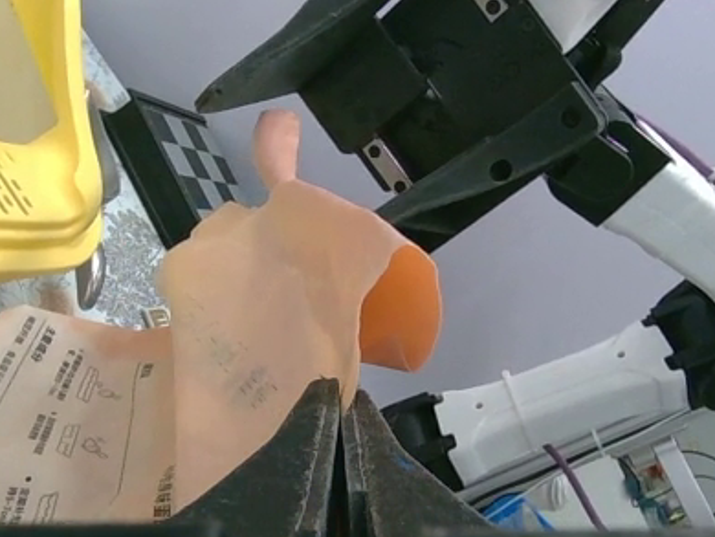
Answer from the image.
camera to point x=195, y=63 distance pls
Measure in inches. About 30.9 inches
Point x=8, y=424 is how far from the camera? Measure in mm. About 261 millimetres
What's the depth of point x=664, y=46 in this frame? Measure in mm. About 749 millimetres
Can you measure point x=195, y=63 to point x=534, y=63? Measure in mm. About 568 millimetres
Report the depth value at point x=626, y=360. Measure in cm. About 56.3 centimetres
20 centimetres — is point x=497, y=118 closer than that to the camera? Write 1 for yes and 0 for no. 0
